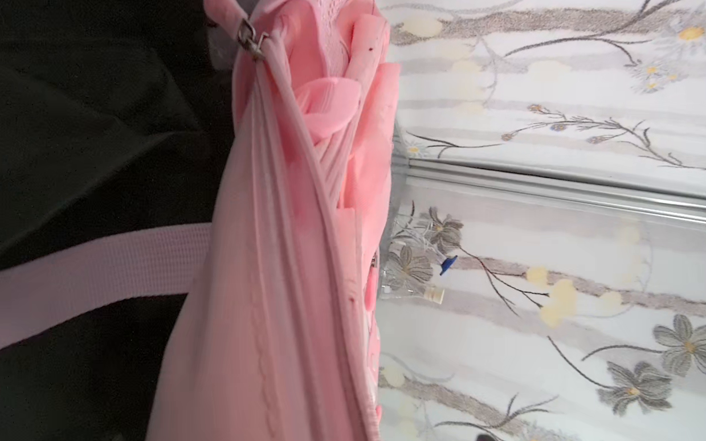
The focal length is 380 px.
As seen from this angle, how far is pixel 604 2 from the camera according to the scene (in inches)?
16.30

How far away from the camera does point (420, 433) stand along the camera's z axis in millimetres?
757

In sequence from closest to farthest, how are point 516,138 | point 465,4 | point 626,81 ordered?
point 465,4
point 626,81
point 516,138

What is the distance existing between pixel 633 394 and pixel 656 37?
53.7 centimetres

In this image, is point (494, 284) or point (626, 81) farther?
point (494, 284)

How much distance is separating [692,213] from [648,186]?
0.253 feet

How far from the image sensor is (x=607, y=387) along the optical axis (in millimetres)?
699

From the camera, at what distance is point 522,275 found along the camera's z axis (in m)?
0.78

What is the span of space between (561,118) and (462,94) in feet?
0.48

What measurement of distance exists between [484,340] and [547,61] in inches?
18.78

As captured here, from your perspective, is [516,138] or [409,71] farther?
[516,138]

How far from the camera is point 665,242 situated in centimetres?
73.2

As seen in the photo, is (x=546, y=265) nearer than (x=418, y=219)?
Yes

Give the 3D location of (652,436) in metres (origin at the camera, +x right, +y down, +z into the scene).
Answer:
(0.480, 0.331, 0.667)

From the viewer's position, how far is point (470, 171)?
82.5 cm

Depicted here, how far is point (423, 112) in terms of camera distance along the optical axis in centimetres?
66.4

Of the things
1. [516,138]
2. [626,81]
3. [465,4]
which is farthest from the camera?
[516,138]

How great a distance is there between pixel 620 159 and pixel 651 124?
0.11m

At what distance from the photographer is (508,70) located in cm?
53.2

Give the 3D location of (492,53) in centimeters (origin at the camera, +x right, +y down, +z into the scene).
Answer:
(16.7, -19.2, 50.5)

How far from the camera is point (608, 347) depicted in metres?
0.71

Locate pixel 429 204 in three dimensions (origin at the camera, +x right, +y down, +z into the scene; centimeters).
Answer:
(15.9, -2.9, 85.5)

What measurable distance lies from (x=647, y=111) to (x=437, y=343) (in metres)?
0.48
